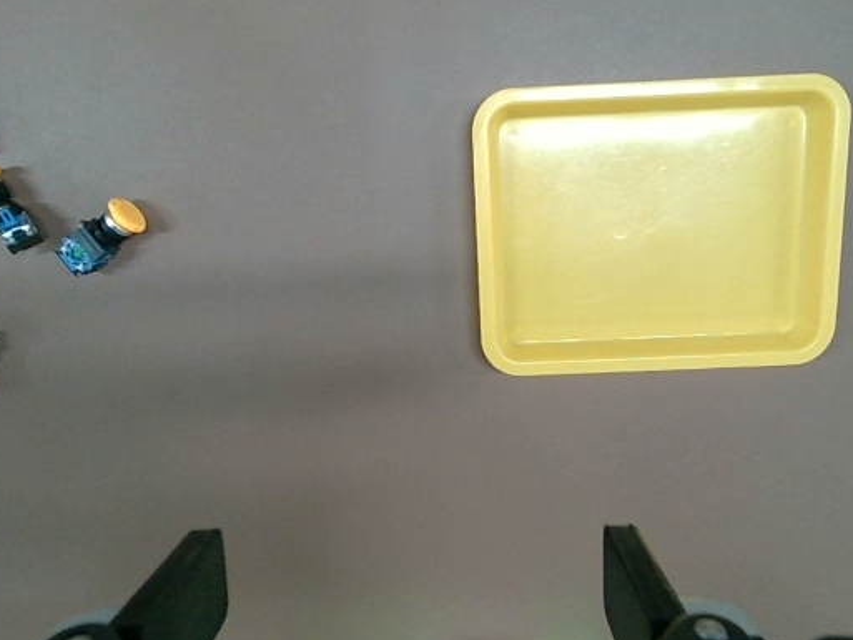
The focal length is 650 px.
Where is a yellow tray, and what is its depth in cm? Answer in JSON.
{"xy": [659, 220], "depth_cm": 60.9}
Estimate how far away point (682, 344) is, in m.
0.623
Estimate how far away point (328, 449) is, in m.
0.668
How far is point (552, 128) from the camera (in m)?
0.595
